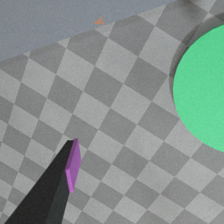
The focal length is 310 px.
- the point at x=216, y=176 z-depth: 22.2 cm
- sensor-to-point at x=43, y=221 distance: 11.4 cm
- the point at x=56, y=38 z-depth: 20.5 cm
